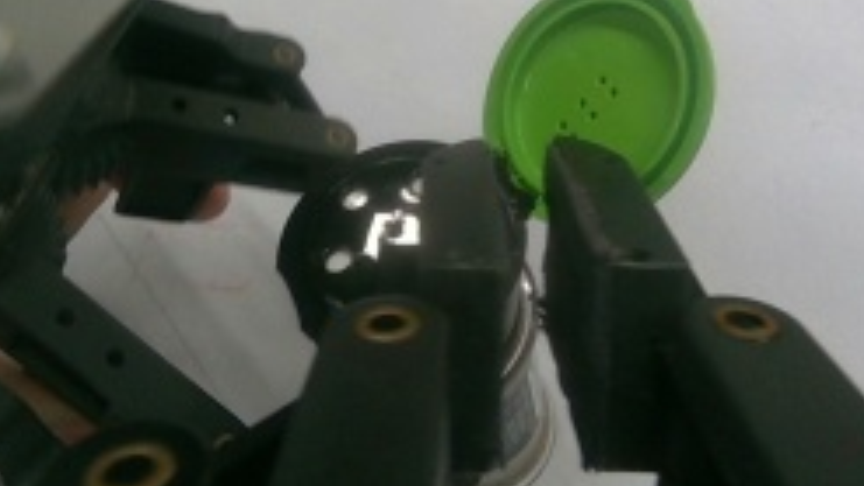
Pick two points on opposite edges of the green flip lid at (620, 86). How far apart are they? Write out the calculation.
True span ≈ 3.6 cm
Edges: (487, 98), (714, 78)
Span in pixels = sqrt((714 - 487)^2 + (98 - 78)^2) = 228 px
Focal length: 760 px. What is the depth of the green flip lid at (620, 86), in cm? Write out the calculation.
Depth = focal length * true span / span in pixels = 760 * 3.6 / 228 = 12.0 cm
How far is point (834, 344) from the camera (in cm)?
20.3
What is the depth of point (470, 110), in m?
0.271
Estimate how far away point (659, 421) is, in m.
0.091
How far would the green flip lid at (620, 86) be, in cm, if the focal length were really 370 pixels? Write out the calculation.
Depth = focal length * true span / span in pixels = 370 * 3.6 / 228 = 5.8 cm
